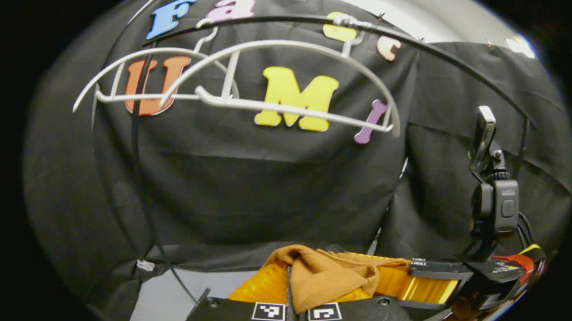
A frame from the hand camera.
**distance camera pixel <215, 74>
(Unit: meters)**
Its depth is about 0.621 meters.

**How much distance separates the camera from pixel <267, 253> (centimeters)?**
Estimated at 97.5 centimeters.

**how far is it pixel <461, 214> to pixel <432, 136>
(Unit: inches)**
I get 17.5 inches.

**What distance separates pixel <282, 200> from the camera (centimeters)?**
It's roughly 85.4 centimeters from the lens.

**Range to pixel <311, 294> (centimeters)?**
Roughly 6.6 centimeters.

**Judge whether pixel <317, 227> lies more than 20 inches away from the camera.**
yes

